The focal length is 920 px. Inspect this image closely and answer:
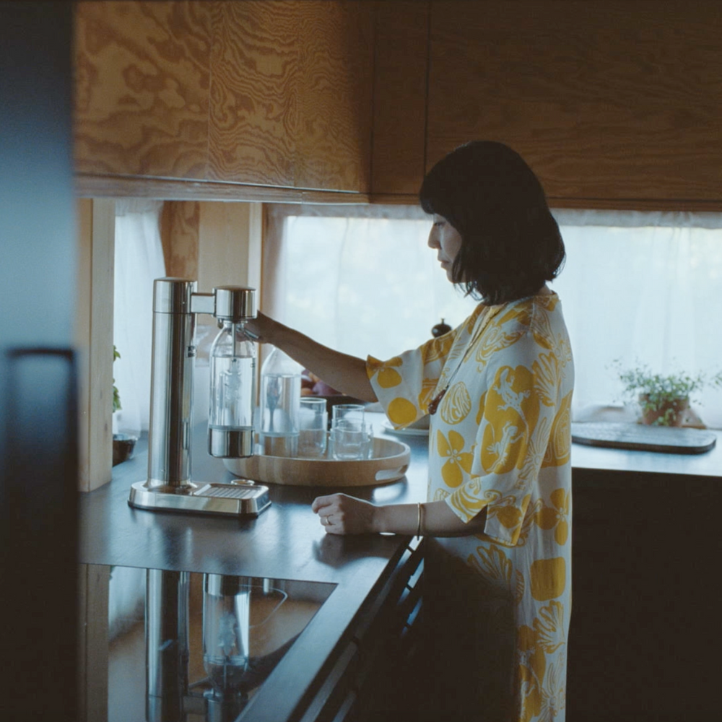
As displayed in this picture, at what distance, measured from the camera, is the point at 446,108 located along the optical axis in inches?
96.7

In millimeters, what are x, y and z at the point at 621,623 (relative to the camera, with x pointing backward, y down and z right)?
(-2531, 724, 718)

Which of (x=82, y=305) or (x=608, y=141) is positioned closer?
(x=82, y=305)

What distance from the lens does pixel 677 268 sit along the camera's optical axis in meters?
2.98

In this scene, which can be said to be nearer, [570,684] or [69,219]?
[69,219]

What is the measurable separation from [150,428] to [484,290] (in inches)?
25.7

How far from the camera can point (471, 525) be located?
151 centimetres

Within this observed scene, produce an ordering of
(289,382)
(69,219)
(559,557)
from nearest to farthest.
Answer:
(69,219), (559,557), (289,382)

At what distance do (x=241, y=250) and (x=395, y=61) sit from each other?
783 millimetres

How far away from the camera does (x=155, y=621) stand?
116cm

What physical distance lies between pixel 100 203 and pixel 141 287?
0.85 m

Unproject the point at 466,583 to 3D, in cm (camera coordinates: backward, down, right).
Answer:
(-165, 40, 19)

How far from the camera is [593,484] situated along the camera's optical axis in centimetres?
250

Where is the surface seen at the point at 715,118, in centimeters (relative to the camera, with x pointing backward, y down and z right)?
(-234, -62, 91)

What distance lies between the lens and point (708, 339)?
2994 mm

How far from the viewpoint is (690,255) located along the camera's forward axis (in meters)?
2.96

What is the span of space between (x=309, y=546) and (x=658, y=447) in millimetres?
1518

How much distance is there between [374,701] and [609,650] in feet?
4.42

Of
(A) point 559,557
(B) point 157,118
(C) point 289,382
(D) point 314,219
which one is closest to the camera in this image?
(B) point 157,118

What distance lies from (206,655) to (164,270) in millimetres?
1847

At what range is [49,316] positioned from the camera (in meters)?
0.29

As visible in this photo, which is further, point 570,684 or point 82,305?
point 570,684

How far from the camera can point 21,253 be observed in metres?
0.29
